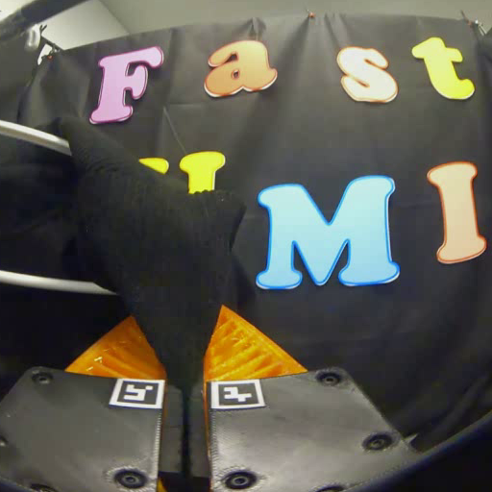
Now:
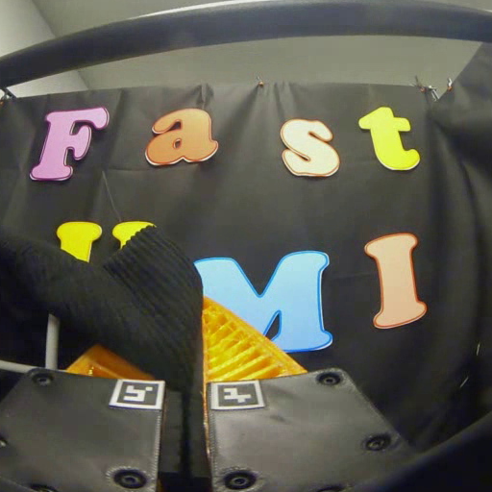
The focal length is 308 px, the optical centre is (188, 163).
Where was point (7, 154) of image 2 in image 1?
[63, 103]
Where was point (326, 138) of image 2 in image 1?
[382, 65]
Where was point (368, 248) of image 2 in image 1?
[431, 175]
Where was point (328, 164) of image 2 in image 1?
[386, 90]
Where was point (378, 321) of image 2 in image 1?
[441, 255]
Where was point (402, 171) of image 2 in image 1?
[458, 100]
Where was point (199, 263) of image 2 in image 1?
[266, 193]
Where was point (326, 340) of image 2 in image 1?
[393, 273]
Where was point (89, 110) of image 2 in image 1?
[143, 51]
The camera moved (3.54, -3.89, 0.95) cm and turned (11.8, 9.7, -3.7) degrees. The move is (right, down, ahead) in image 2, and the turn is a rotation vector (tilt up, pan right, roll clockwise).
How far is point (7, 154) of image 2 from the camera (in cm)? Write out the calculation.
In image 1: (63, 103)
Lens distortion: too large to triangulate
Depth by eye ≈ 97.4 cm
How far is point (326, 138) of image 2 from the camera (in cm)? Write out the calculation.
In image 1: (382, 65)
Lens distortion: too large to triangulate
Depth by eye ≈ 87.3 cm
